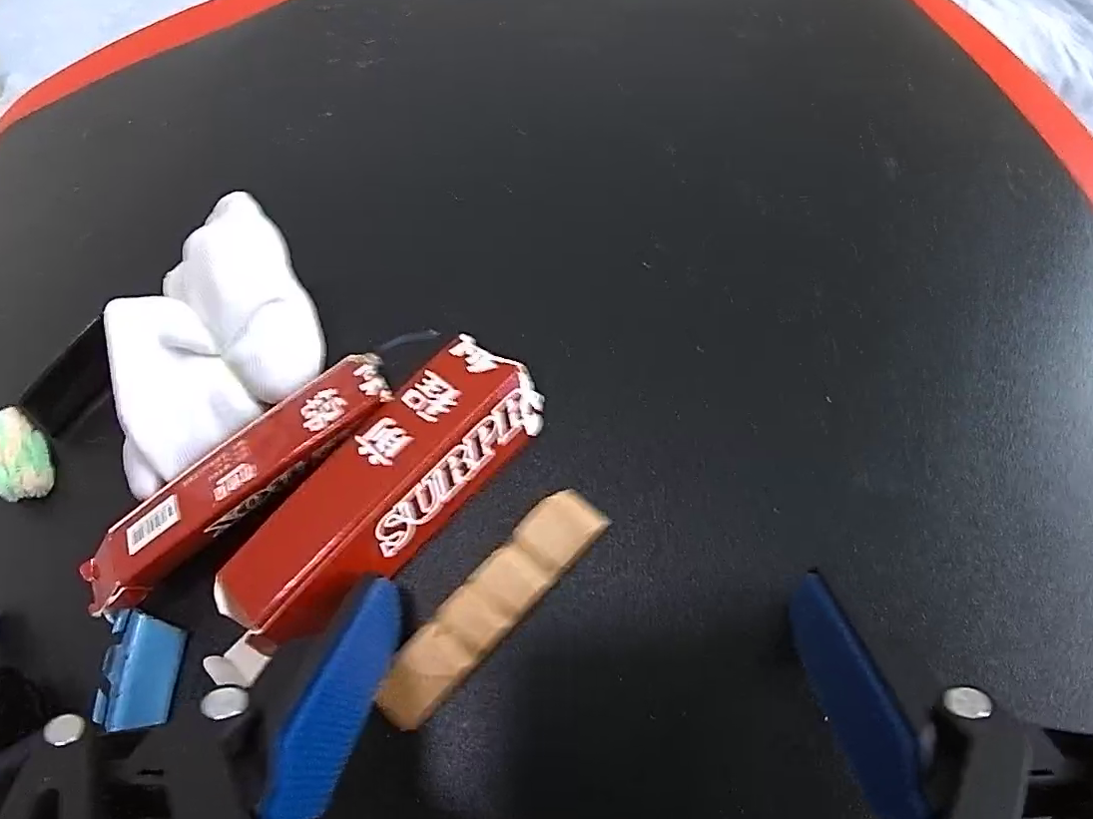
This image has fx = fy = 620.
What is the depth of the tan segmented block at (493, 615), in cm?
11.7
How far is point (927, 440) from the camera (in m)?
0.135
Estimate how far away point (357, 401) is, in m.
0.121
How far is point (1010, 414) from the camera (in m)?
0.137
